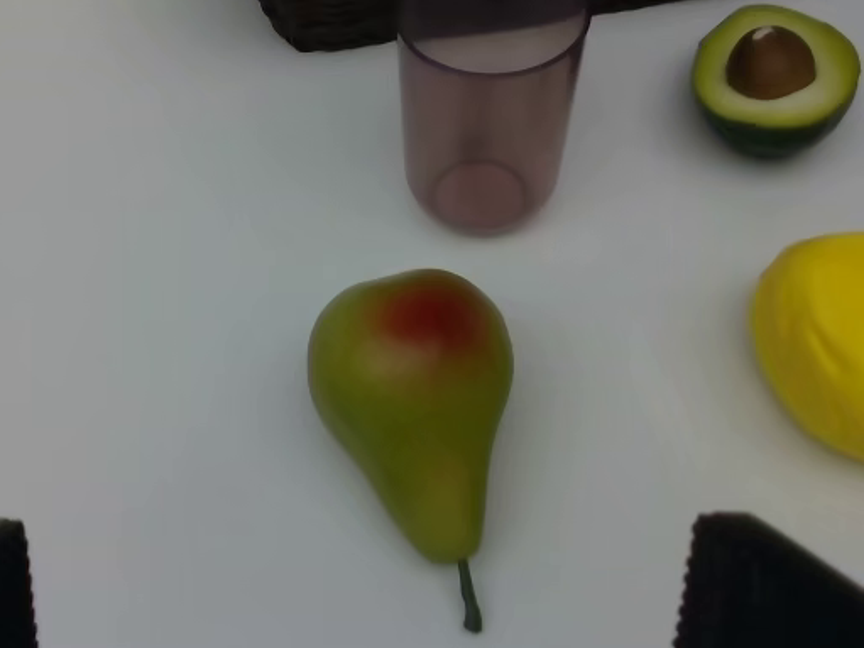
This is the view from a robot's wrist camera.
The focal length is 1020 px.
<question>Getting the avocado to the pear means moving it which way on screen, right or left?</question>
<answer>left</answer>
<question>which way from the lemon are the jaws in the image, right or left?</question>
<answer>left</answer>
<question>which side of the image does the cup need to move toward to line up with the gripper?</question>
<answer>left</answer>
<question>In the image, is the lemon down or up with respect to the avocado?</question>
<answer>down</answer>
